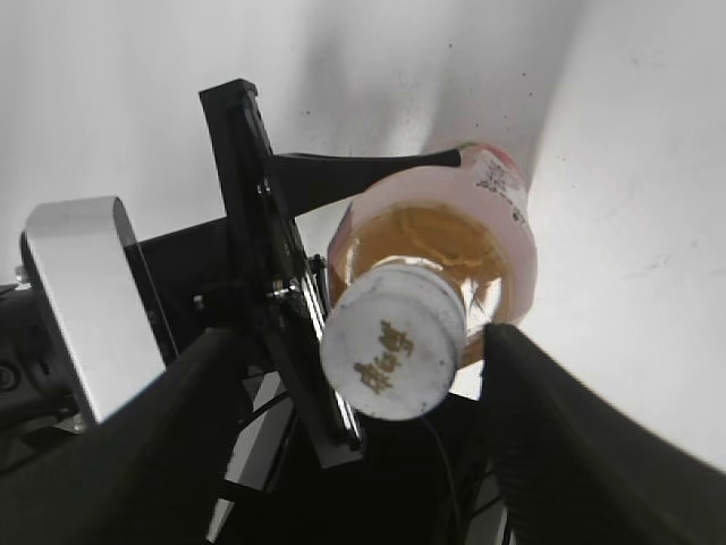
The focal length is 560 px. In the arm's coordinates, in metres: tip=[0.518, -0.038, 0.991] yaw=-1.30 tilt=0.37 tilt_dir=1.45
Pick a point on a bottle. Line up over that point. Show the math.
Bottle: pixel (432, 254)
Going straight down, the gripper lands at: (360, 368)
Offset right in the picture: about 0.010 m
Offset up in the picture: about 0.020 m
Picture right, in the arm's axes = (cos(yaw), sin(yaw)) = (cos(-1.30), sin(-1.30)) = (0.267, -0.964)
Picture up, in the arm's axes = (-sin(yaw), cos(yaw)) = (0.964, 0.267)
Move = offset right * picture right + offset up * picture up = 0.010 * (0.267, -0.964) + 0.020 * (0.964, 0.267) = (0.022, -0.004) m
Goal = tip + move = (0.518, -0.038) + (0.022, -0.004) = (0.540, -0.042) m
Distance to move = sqrt(0.022^2 + (-0.004)^2) = 0.022 m
Already lined up (within 0.02 m)? 0.022 >= 0.02, so no
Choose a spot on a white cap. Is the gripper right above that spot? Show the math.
White cap: pixel (394, 335)
Going straight down, the gripper lands at: (360, 368)
Offset right in the picture: about 0.010 m
Offset up in the picture: about 0.014 m
Picture right, in the arm's axes = (cos(yaw), sin(yaw)) = (cos(-1.30), sin(-1.30)) = (0.267, -0.964)
Picture up, in the arm's axes = (-sin(yaw), cos(yaw)) = (0.964, 0.267)
Move = offset right * picture right + offset up * picture up = 0.010 * (0.267, -0.964) + 0.014 * (0.964, 0.267) = (0.016, -0.006) m
Goal = tip + move = (0.518, -0.038) + (0.016, -0.006) = (0.534, -0.044) m
Distance to move = sqrt(0.016^2 + (-0.006)^2) = 0.017 m
Lined up (within 0.02 m)? 0.017 < 0.02, so yes
